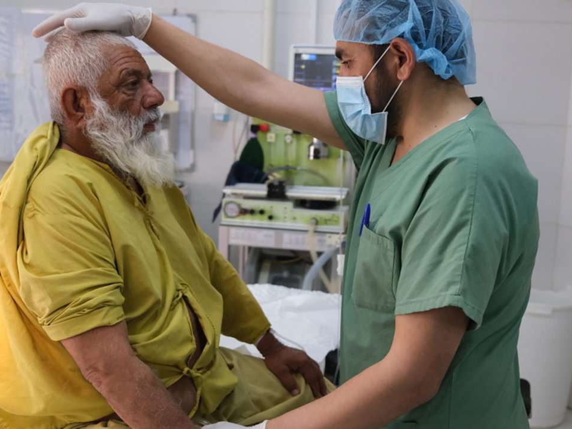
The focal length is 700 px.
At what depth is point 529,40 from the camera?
317 centimetres

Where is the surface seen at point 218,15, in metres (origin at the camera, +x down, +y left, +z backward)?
(-1.11, 0.37, -3.96)

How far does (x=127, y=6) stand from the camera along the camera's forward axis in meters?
1.43

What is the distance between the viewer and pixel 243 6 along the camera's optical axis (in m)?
3.92

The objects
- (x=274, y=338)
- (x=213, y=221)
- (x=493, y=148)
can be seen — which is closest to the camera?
(x=493, y=148)

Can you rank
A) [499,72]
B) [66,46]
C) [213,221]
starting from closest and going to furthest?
[66,46]
[499,72]
[213,221]

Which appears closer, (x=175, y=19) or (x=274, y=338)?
(x=274, y=338)

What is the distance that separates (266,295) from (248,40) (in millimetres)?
2007

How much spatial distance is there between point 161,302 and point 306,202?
6.94 feet

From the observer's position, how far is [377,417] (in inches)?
45.1

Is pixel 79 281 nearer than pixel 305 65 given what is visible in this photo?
Yes

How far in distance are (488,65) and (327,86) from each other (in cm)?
78

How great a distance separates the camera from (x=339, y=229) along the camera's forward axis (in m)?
3.32

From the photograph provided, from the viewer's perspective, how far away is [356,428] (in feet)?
3.76

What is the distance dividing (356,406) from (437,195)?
0.37m

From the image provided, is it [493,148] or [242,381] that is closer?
[493,148]

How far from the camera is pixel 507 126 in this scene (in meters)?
3.25

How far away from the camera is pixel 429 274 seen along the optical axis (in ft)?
3.54

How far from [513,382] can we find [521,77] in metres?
2.18

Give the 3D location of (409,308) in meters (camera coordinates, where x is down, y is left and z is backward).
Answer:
(0.15, -0.19, -1.09)

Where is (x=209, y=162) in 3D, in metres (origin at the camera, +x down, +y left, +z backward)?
(-0.30, 0.44, -4.12)

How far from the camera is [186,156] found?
4.11m

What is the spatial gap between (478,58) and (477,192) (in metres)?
2.33
